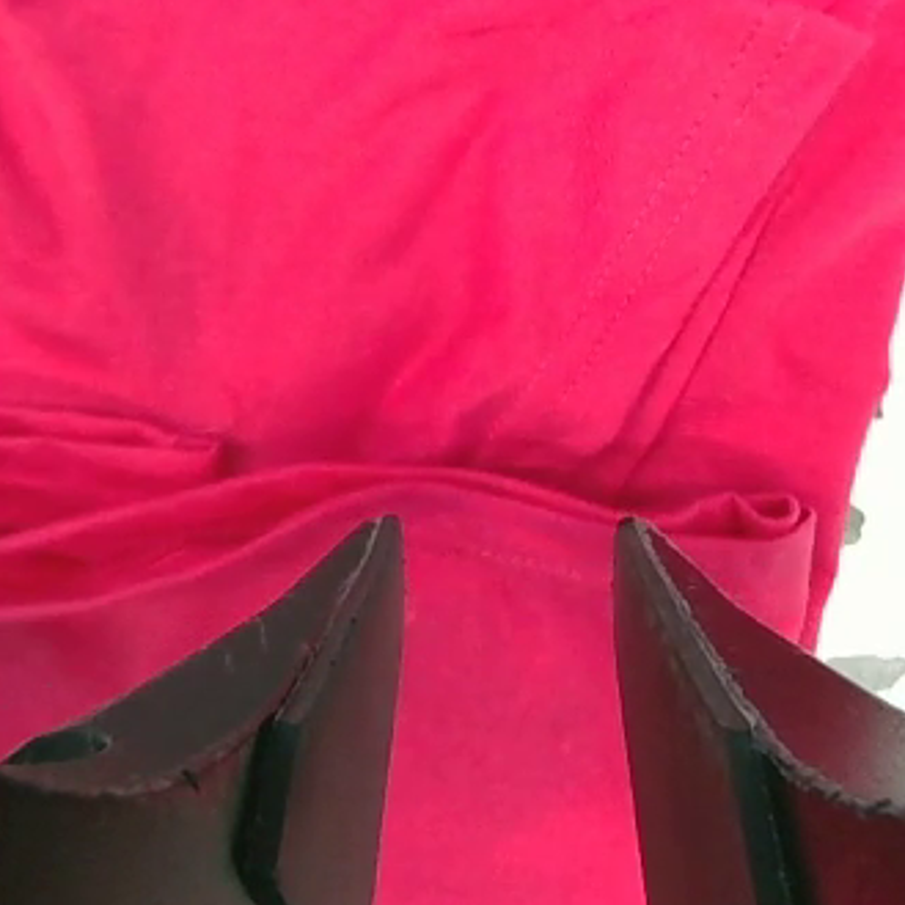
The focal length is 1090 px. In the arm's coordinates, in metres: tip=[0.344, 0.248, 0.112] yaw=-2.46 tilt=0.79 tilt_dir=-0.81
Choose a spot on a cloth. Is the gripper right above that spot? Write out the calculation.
Cloth: at (416, 127)
Going straight down, the gripper lands at: (537, 478)
Error right in the picture ~ -0.026 m
Error up in the picture ~ 0.071 m
Picture right, in the arm's axes = (cos(yaw), sin(yaw)) = (cos(-2.46), sin(-2.46)) = (-0.777, -0.630)
Picture up, in the arm's axes = (-sin(yaw), cos(yaw)) = (0.630, -0.777)
Move = error right * picture right + error up * picture up = -0.026 * (-0.777, -0.630) + 0.071 * (0.630, -0.777) = (0.065, -0.039) m
Target = tip + move = (0.344, 0.248) + (0.065, -0.039) = (0.409, 0.209) m
Length of the move = sqrt(0.065**2 + (-0.039)**2) = 0.076 m
Lined up (within 0.02 m)? 0.076 >= 0.02, so no
